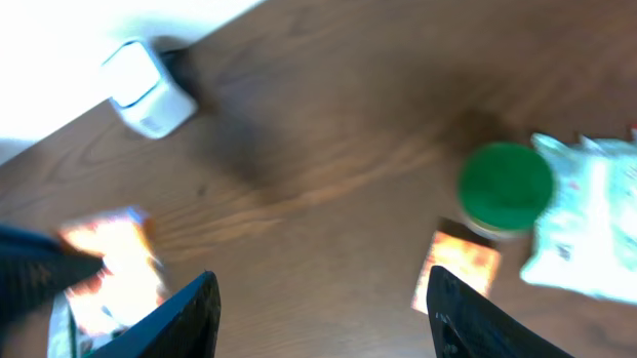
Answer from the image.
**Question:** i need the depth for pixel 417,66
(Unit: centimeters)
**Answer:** 38.9cm

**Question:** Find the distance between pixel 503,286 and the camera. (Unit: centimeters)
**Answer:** 29.9cm

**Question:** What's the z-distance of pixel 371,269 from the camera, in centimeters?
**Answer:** 34.8cm

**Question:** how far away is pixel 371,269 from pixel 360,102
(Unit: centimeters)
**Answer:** 19.6cm

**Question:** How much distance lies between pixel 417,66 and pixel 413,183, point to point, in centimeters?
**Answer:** 14.2cm

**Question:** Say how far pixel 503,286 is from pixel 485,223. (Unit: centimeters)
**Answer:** 9.4cm

